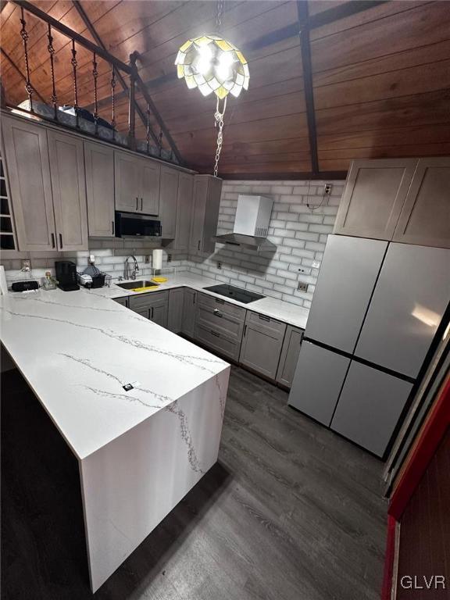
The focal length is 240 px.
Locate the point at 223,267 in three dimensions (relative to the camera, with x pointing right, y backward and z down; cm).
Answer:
(-3, -374, -51)

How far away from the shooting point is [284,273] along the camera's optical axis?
3125 millimetres

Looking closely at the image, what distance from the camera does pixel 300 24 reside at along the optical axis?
5.25 feet

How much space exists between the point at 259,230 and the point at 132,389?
243 centimetres

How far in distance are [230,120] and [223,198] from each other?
1130mm

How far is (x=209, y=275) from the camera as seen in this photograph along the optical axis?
156 inches

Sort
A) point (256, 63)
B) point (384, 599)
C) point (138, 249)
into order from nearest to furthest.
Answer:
point (384, 599) → point (256, 63) → point (138, 249)

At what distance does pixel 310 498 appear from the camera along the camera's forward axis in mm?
1714

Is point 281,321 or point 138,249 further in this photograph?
point 138,249

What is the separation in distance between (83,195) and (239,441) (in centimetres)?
282

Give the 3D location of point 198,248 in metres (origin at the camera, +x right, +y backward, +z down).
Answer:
(-0.41, -3.63, -0.78)

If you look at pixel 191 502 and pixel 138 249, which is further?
pixel 138 249

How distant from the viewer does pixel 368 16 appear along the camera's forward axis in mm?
1447

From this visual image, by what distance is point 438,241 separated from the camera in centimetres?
167

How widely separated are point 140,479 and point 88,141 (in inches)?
113

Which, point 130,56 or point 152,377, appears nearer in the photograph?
point 152,377

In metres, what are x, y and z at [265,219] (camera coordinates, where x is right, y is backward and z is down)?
(0.51, -3.04, -1.03)

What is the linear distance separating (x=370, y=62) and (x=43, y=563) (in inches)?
141

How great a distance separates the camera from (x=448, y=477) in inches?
48.4

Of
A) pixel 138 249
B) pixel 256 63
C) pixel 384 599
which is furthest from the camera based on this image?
pixel 138 249

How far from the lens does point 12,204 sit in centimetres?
203

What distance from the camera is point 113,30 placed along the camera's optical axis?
7.12 feet

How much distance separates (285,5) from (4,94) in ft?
7.29
